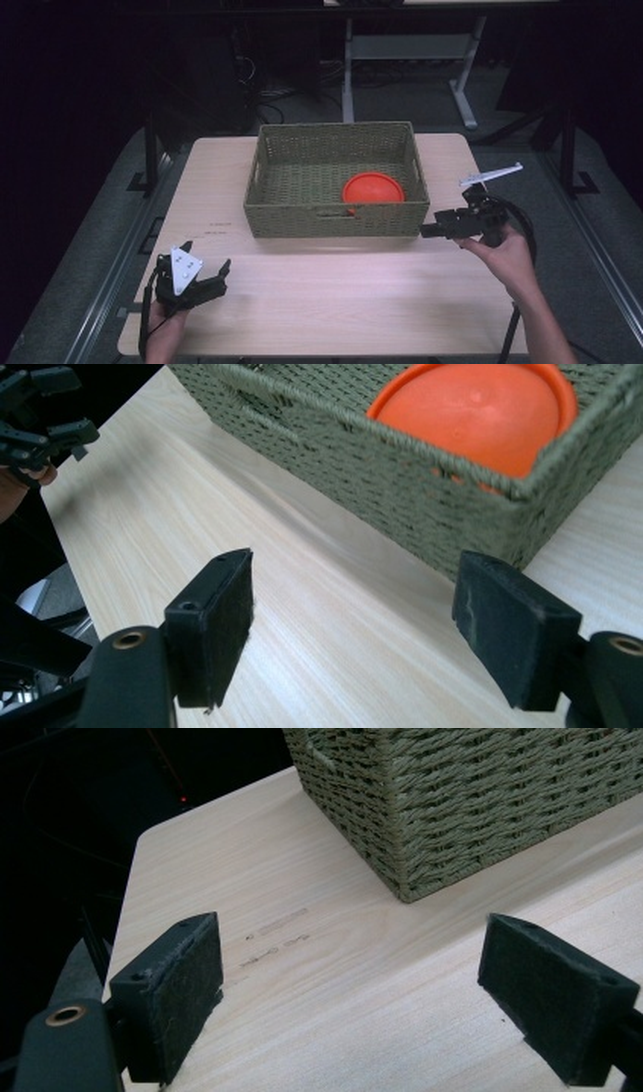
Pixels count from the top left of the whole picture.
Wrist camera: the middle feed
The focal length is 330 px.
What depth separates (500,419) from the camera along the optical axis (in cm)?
24.1

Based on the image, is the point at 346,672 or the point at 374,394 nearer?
the point at 346,672

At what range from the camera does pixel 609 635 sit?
65 millimetres

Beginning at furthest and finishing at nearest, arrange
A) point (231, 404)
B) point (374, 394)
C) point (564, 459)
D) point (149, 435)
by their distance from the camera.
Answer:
point (149, 435)
point (374, 394)
point (231, 404)
point (564, 459)

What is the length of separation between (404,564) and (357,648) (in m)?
0.069

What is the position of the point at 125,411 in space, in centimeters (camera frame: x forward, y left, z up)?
(53.0, 31.6, 22.0)

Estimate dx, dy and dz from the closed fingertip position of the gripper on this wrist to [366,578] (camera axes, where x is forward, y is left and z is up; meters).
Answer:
(0.135, -0.026, -0.015)

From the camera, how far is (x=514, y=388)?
24.5 centimetres

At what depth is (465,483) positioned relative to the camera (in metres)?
0.128

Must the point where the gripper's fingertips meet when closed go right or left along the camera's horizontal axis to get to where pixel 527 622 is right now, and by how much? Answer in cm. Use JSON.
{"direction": "right", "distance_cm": 3.5}

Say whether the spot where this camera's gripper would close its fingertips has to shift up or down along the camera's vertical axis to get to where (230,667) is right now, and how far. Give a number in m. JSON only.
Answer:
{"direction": "down", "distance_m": 0.022}

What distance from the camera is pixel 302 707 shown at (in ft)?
0.738

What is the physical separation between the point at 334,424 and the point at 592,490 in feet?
0.584

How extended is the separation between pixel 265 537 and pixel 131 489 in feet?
0.786

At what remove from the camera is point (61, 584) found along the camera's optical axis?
1512 millimetres

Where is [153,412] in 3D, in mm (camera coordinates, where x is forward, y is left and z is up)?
(489, 249, 200)

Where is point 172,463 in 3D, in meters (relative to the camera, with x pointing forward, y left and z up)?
(0.413, 0.187, 0.106)

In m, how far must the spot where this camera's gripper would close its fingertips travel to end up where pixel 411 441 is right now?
0.065

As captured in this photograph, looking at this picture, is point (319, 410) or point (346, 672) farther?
point (346, 672)

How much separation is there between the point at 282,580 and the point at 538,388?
0.791ft

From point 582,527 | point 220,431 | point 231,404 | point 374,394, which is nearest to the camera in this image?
point 582,527

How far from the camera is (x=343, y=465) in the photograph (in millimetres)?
203

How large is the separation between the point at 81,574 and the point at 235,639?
397 mm

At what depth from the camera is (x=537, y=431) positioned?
0.227m

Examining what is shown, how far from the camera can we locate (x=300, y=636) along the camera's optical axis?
24.8 cm

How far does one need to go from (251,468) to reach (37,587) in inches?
66.45

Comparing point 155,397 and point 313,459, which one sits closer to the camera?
point 313,459
